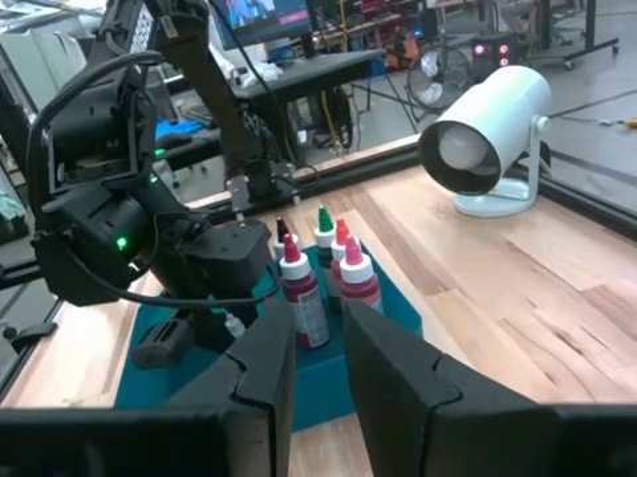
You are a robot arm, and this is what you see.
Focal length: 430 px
For the spot at <398, 306> and the spot at <356, 369>, which is farther from the camera?
Answer:
the spot at <398, 306>
For the spot at <579, 29> and the spot at <285, 29>, which is farther from the camera?
Answer:
the spot at <579, 29>
For the spot at <98, 326> and the spot at <275, 457>, which is farther from the camera?
Answer:
the spot at <98, 326>
Measure the spot at <285, 29> to the spot at <275, 457>, straight line.
Answer:
approximately 157.2 cm
How far is the spot at <108, 266> from me, looking through this camera?
Answer:
approximately 27.4 cm
Find the distance between the spot at <356, 369> and the spot at <108, 266>.
Answer:
approximately 23.3 cm
